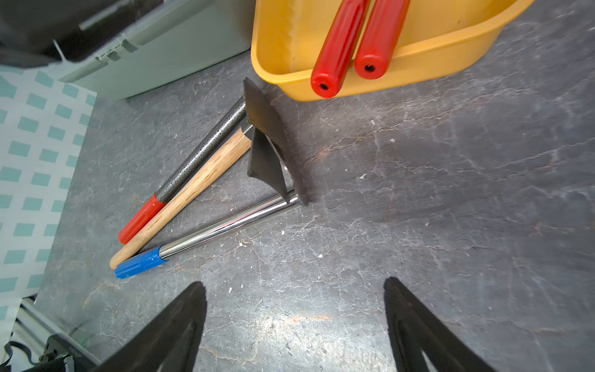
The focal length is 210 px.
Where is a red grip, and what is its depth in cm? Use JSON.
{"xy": [389, 12], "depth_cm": 15.7}
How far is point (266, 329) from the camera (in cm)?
24.2
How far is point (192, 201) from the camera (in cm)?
33.9
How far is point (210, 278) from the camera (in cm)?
29.1
